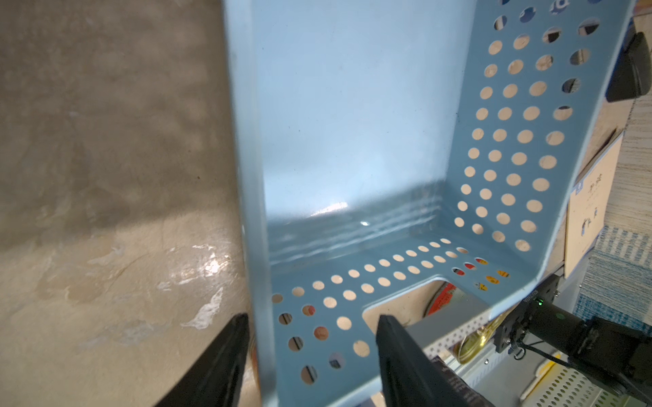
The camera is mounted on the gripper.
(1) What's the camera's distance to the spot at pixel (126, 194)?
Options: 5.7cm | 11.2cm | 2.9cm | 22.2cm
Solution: 11.2cm
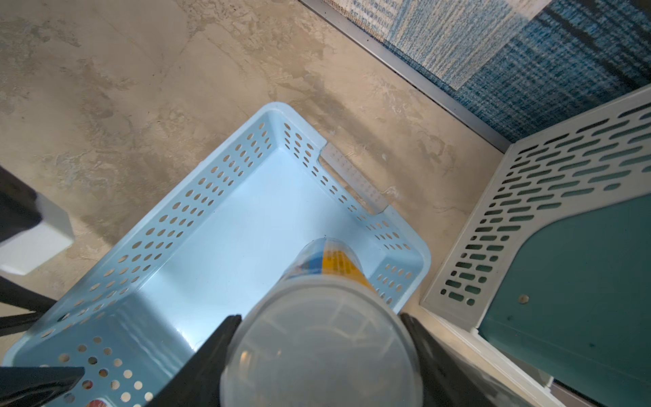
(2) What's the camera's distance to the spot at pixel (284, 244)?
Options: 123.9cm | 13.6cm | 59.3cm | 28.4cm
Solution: 28.4cm
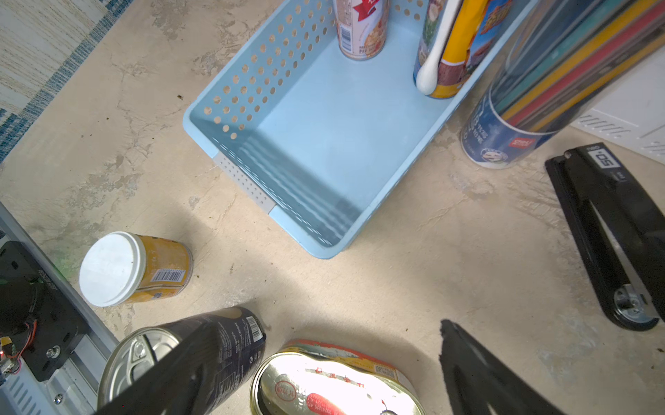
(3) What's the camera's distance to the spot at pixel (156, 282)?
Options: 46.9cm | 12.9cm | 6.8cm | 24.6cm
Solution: 24.6cm
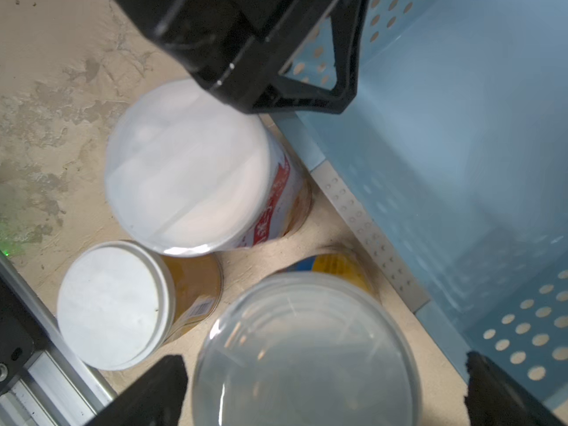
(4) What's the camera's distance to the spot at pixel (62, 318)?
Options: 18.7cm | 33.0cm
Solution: 18.7cm
